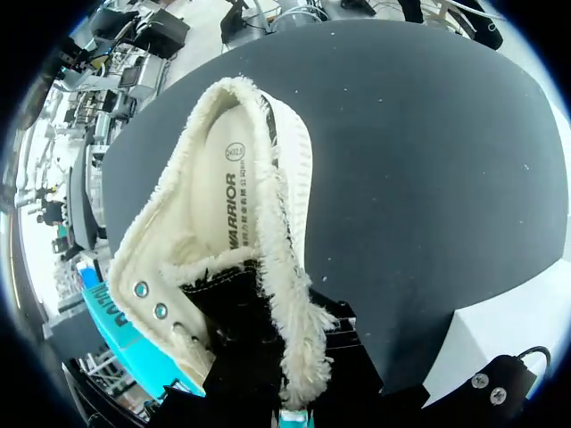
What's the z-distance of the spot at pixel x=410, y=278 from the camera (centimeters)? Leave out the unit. 15.7
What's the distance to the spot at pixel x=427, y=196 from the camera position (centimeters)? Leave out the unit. 14.2
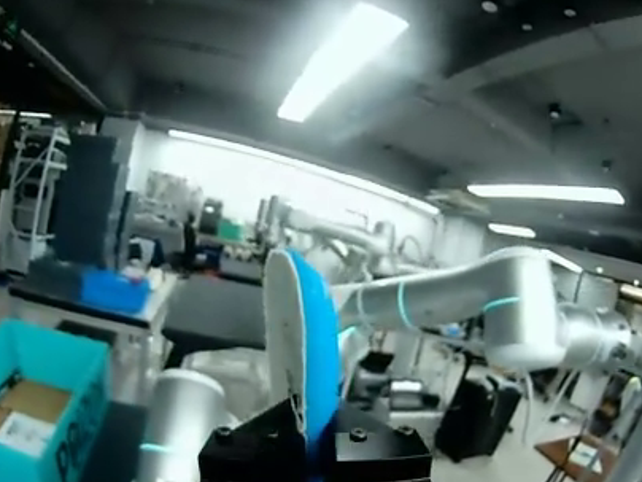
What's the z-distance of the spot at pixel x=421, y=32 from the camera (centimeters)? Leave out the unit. 221.3
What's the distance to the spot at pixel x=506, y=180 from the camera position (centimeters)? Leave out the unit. 416.7
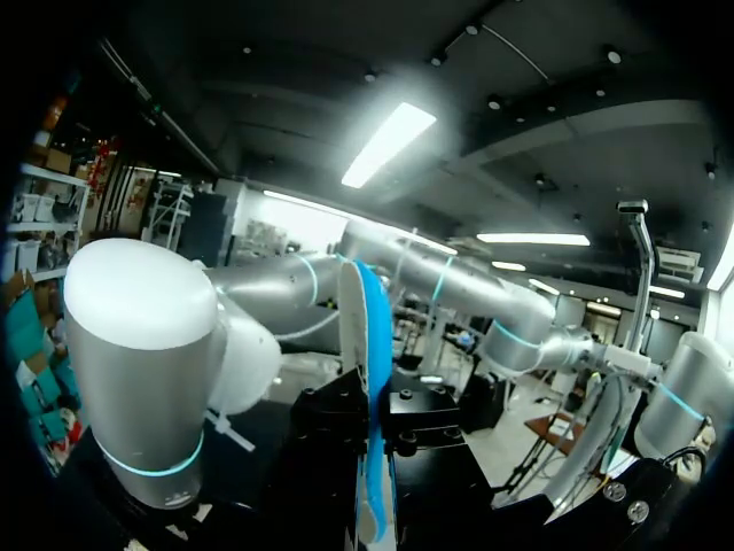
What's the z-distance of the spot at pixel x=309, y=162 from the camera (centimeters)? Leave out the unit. 402.6
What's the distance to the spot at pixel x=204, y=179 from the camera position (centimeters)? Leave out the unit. 402.8
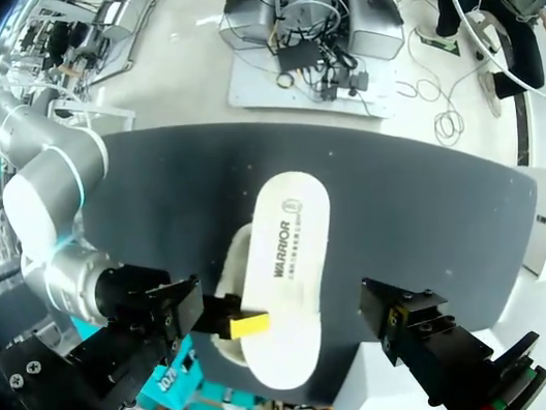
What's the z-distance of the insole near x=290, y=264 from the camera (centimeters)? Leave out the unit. 18.8
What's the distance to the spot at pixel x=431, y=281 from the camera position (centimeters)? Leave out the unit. 29.5
